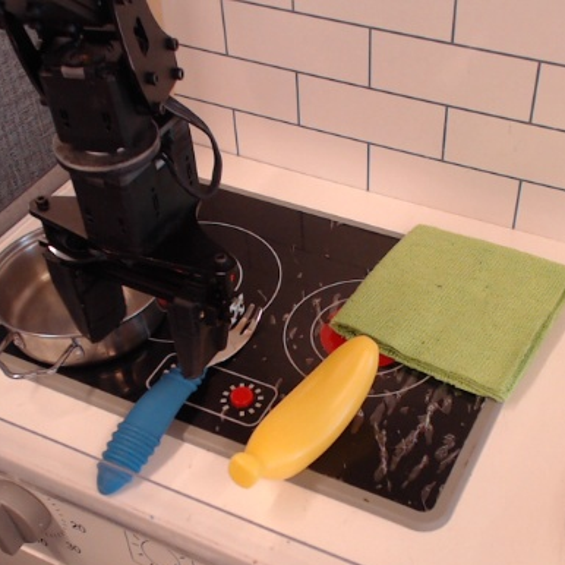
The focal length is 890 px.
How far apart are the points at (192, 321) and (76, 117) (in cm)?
9.0
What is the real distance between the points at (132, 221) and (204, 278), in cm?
3.7
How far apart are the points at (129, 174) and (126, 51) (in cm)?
5.0
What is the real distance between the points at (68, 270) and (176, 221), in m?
0.05
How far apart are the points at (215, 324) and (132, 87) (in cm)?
10.2
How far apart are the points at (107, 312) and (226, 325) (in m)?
0.06
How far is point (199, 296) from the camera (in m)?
0.36
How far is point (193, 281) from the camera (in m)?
0.36
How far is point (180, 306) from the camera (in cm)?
36.0
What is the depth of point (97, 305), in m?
0.41
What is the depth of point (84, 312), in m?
0.40
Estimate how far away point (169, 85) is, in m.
0.34
